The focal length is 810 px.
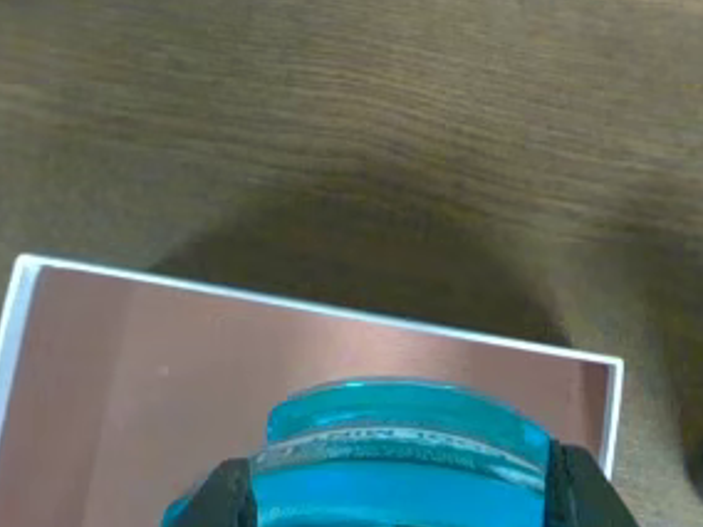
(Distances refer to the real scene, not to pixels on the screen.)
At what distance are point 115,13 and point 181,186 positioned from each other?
91 mm

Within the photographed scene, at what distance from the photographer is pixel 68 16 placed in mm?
371

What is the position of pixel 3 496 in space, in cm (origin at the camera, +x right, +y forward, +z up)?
(-11.3, 26.7, -7.5)

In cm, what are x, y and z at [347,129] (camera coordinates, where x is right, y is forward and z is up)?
(-0.1, 34.6, 5.8)

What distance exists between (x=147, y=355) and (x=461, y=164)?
156 mm

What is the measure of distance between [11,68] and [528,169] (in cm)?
24.2

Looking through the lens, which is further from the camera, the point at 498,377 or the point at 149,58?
the point at 149,58

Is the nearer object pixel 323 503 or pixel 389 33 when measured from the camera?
pixel 323 503

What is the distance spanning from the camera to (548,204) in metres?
0.331

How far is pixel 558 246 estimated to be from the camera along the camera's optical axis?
0.329 meters

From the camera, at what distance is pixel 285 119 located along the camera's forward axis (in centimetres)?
35.1

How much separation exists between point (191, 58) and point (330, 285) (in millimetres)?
122

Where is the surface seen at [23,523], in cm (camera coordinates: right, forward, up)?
(-11.4, 28.6, -9.0)

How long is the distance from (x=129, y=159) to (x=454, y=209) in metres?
0.146

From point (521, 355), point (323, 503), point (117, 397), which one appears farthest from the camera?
point (117, 397)

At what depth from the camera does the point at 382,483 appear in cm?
9.5

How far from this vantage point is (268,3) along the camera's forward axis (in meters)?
0.357

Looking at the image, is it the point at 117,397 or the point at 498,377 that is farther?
the point at 117,397

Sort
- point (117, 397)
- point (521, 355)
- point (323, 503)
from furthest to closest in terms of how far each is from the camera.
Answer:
point (117, 397) → point (521, 355) → point (323, 503)

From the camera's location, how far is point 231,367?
1.122ft

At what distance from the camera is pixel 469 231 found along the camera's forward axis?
1.097 feet

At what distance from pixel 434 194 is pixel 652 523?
0.154 m

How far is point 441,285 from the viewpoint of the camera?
0.334 metres
